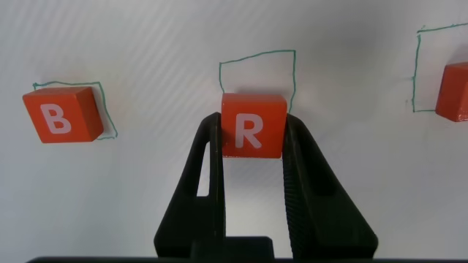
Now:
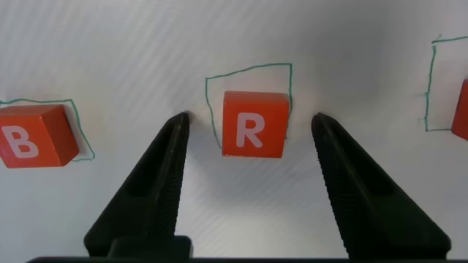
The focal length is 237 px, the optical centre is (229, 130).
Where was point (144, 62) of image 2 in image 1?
[165, 48]
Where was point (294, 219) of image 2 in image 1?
hidden
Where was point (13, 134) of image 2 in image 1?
[50, 111]
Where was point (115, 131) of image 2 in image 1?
[137, 111]
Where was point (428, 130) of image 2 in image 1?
[415, 111]
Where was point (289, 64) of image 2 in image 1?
[293, 51]
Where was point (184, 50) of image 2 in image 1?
[201, 37]
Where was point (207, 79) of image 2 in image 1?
[221, 63]
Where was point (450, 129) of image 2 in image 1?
[434, 110]
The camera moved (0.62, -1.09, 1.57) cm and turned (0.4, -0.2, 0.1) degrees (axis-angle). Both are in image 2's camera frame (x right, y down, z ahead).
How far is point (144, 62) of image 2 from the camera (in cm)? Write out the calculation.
In image 1: (165, 48)
Lens distortion: small
With the camera's turn undone = (165, 48) rotated by (-0.4, 0.2, -0.1) degrees = (166, 50)
Shift in x = 166 − 144 = 22 px
Pixels from centre = 166 − 229 = -63 px
Depth = (focal length × move right − pixels from centre × move ahead) ÷ shift = (237 × 0.62 − (-63) × 1.57) ÷ 22 = (146.94 − (-98.91)) ÷ 22 = 245.85 ÷ 22 = 11.2 cm
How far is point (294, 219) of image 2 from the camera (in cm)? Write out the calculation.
In image 1: hidden, so can't triangulate
Depth by eye ≈ 15.2 cm
